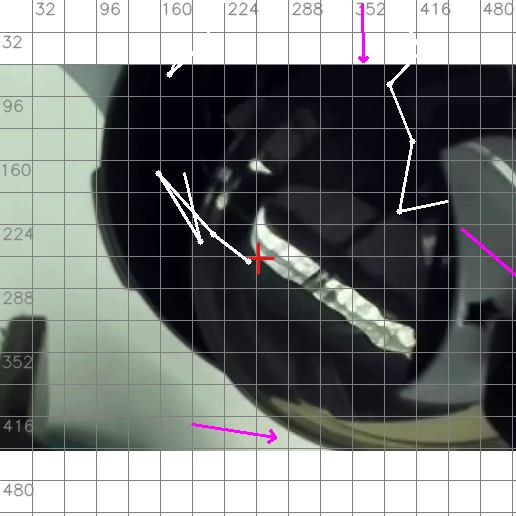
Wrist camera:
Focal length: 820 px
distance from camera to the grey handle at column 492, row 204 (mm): 166
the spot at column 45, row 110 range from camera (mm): 271
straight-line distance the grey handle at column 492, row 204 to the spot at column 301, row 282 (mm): 39
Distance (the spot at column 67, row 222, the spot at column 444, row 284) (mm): 156
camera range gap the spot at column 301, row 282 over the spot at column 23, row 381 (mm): 45
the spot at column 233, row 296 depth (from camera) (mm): 173
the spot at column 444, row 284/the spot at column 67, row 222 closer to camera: spot at column 444, row 284
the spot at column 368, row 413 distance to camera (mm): 186
